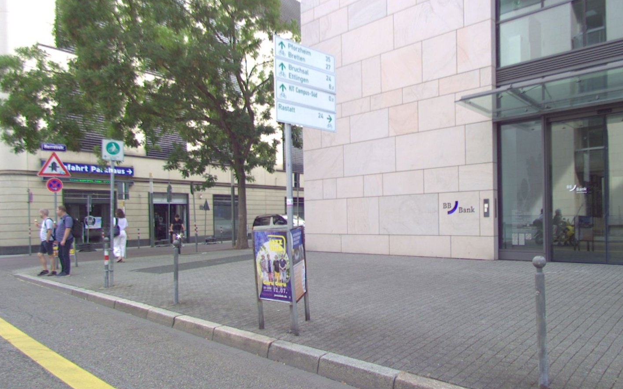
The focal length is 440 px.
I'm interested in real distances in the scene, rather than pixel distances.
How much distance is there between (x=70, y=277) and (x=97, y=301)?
11.8 feet

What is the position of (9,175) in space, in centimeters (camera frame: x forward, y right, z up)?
(2424, -1557, 90)

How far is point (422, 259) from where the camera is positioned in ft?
36.7

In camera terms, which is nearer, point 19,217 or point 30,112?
point 30,112

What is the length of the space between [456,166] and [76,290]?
9.20 m

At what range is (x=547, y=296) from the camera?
611 cm

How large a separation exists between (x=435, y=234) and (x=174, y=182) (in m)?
23.5

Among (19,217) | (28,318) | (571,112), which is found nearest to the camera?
(28,318)

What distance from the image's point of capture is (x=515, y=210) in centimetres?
1029

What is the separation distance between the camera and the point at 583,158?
15.0 metres

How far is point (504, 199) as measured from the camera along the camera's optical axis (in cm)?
1078

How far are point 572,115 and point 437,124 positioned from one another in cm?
320

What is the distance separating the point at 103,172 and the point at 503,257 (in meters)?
19.3

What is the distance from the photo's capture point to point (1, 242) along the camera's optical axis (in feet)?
79.3

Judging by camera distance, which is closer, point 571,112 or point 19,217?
point 571,112

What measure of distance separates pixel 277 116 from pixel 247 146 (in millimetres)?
15418

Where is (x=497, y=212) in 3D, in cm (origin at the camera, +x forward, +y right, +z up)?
(1046, 454, -42)

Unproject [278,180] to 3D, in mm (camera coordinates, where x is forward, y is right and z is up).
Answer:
(38656, -2790, 1174)

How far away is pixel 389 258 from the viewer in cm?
1181

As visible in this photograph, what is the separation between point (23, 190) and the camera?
24.5 m

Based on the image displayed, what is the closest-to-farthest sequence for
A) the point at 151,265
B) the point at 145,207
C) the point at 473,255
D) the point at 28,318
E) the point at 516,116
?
the point at 28,318, the point at 516,116, the point at 473,255, the point at 151,265, the point at 145,207

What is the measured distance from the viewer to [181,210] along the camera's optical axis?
31.8m

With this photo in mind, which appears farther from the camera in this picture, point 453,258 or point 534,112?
point 453,258
